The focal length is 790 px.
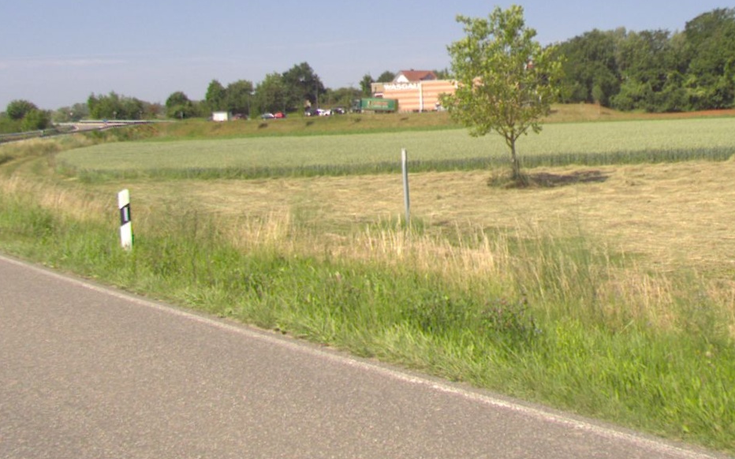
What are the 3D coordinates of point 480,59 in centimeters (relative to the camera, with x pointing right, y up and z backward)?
(420, 605, -2825)

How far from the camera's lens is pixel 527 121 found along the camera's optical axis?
28.7m

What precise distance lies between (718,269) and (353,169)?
2830cm

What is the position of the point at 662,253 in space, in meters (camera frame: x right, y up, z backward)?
(5.37, -0.45, -13.89)

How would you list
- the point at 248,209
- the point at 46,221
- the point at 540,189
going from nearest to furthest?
the point at 46,221
the point at 248,209
the point at 540,189

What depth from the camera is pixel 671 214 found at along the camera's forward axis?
20.8 meters

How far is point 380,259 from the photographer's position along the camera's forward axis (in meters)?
15.5

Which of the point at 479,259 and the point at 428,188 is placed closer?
the point at 479,259

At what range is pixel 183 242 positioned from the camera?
11.2 metres

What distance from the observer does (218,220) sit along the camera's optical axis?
13.0 metres

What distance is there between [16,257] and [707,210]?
1668cm

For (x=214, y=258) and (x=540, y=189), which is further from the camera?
(x=540, y=189)

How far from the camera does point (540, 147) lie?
4185 centimetres

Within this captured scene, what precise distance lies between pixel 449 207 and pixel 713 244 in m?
11.2

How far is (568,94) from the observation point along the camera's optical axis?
87.8 ft

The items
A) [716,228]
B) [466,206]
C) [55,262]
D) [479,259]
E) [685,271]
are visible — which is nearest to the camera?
[55,262]

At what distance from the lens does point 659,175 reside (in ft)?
100.0

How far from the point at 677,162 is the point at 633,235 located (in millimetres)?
21327

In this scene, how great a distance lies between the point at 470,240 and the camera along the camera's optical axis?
16.6 meters

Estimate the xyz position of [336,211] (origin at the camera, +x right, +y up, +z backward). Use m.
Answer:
(-0.84, 0.55, -24.08)

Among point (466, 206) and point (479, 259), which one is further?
point (466, 206)

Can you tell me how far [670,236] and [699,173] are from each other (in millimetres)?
15755

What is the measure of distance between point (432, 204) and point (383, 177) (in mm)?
10725
